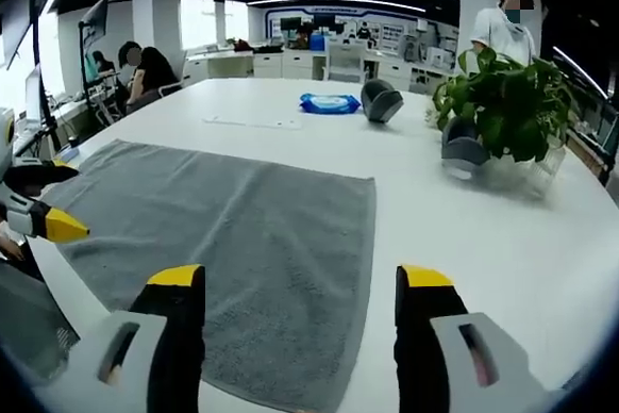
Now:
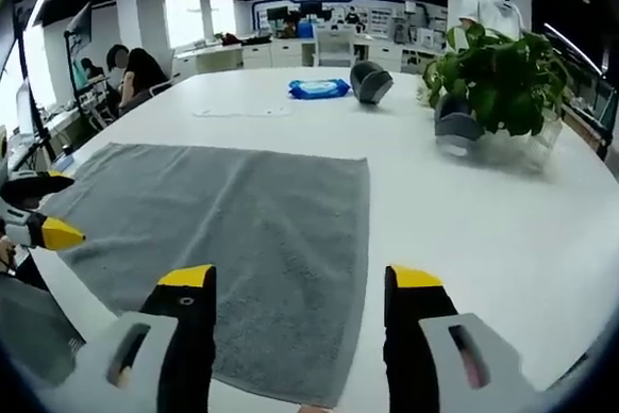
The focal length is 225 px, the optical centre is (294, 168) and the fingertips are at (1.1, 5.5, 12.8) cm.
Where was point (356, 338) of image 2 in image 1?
[356, 353]
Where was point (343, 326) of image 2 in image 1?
[343, 342]
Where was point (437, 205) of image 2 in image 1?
[441, 228]
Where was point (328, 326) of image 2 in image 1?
[329, 341]
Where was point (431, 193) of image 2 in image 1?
[435, 215]
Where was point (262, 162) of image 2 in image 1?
[270, 175]
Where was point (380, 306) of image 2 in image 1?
[388, 310]
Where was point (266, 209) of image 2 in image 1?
[274, 223]
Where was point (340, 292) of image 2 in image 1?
[343, 309]
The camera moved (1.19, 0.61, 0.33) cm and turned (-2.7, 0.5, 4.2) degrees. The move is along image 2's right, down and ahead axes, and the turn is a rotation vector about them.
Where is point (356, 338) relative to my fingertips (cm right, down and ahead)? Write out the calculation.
In image 1: (356, 353)
Lens distortion: too large to triangulate
Depth by eye ≈ 14.8 cm
Right of the camera ≈ 5.4 cm
Down from the camera ≈ 14.7 cm
Offset = (right, down, depth) − fingertips = (5.4, 14.7, 14.8) − (1.1, 5.5, 12.8) = (4.3, 9.2, 2.0) cm
Between the fingers? no
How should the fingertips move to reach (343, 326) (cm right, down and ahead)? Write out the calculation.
In image 1: (343, 342)
Lens distortion: too large to triangulate
Depth by eye ≈ 15.9 cm
Right of the camera ≈ 4.3 cm
Down from the camera ≈ 13.9 cm
Offset = (right, down, depth) − fingertips = (4.3, 13.9, 15.9) − (1.1, 5.5, 12.8) = (3.2, 8.4, 3.1) cm
Between the fingers? no
